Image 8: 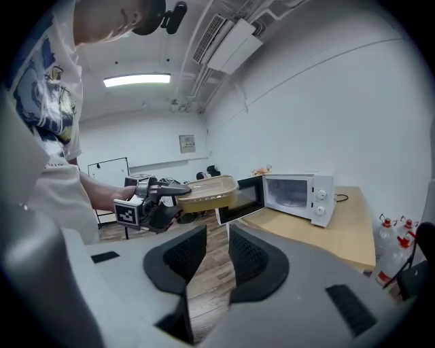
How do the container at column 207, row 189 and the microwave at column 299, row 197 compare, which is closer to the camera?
the container
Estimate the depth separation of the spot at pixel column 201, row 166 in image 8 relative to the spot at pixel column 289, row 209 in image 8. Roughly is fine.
around 2.4 m
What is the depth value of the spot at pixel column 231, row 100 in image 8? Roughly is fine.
around 1.8 m
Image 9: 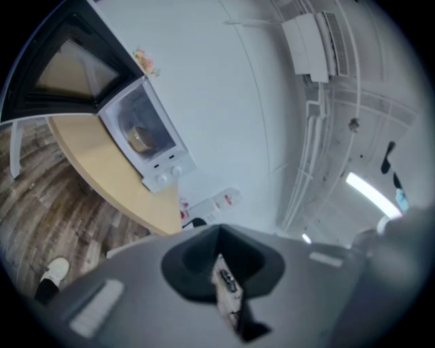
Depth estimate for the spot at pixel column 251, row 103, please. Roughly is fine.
around 1.2 m
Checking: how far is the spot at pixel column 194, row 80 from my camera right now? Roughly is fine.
around 0.8 m
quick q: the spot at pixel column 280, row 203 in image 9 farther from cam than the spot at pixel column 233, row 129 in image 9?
yes
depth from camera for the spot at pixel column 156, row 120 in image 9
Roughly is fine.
around 0.4 m
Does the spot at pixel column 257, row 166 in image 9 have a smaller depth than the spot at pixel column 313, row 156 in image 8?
no
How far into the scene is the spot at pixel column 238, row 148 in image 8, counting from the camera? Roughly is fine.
around 1.9 m
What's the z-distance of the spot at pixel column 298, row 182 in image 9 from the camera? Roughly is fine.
around 2.0 m
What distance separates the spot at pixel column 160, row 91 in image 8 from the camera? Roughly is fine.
around 1.8 m
